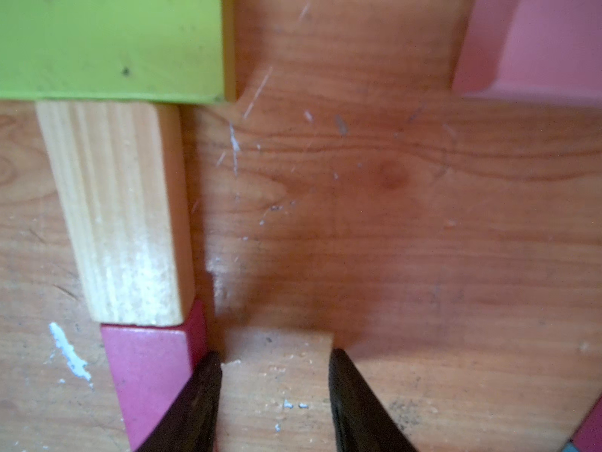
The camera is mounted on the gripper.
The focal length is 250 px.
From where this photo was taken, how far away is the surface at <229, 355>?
3.9 inches

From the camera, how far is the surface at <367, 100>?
2.8 inches

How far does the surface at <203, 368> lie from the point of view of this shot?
3.2 inches

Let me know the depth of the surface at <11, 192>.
2.9 inches

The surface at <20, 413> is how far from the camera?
4.2 inches

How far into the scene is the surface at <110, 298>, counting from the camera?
2.9 inches

